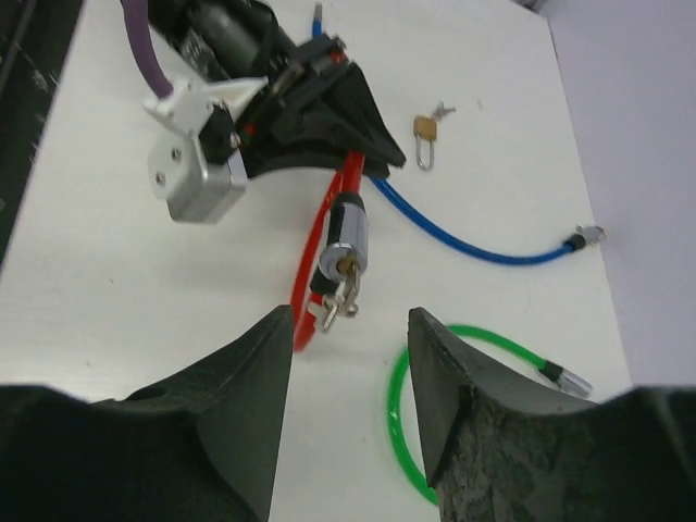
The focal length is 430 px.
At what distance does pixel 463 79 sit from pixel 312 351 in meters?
0.469

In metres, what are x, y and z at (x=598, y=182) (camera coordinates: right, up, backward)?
(0.381, 0.129, -0.651)

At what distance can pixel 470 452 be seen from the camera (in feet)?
0.226

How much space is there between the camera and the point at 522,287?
1.746 feet

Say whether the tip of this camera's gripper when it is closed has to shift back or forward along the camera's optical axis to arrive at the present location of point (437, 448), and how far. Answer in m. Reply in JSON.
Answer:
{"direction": "back", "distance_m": 0.054}

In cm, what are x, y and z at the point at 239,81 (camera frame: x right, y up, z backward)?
(-6.4, 10.7, -24.4)

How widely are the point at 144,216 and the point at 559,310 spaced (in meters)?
0.494

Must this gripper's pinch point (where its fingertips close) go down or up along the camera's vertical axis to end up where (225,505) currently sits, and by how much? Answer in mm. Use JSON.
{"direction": "down", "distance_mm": 24}

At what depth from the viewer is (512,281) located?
1.735 ft

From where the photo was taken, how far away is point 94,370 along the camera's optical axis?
0.311 meters

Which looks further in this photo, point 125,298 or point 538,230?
point 538,230

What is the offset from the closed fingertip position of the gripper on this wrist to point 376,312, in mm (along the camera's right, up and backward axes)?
(26, -29, -281)

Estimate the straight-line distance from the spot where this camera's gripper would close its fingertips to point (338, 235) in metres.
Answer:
0.073

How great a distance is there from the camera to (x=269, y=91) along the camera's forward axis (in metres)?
0.224

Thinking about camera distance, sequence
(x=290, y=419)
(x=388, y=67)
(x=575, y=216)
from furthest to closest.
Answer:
1. (x=575, y=216)
2. (x=388, y=67)
3. (x=290, y=419)

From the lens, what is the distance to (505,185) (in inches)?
23.01

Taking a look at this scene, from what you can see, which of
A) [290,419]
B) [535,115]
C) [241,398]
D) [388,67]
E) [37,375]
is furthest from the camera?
[535,115]

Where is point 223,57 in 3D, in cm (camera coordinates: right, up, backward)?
(-7.2, 11.8, -23.8)

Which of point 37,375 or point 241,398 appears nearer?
point 241,398

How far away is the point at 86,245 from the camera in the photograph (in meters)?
0.337

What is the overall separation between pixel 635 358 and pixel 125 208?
0.633 metres

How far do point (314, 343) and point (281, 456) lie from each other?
9.9 cm

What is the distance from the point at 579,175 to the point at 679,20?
230mm

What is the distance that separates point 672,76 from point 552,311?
0.363 metres

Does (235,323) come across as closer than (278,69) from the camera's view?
No

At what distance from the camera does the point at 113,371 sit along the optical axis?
12.46 inches

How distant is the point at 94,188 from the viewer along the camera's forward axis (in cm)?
35.4
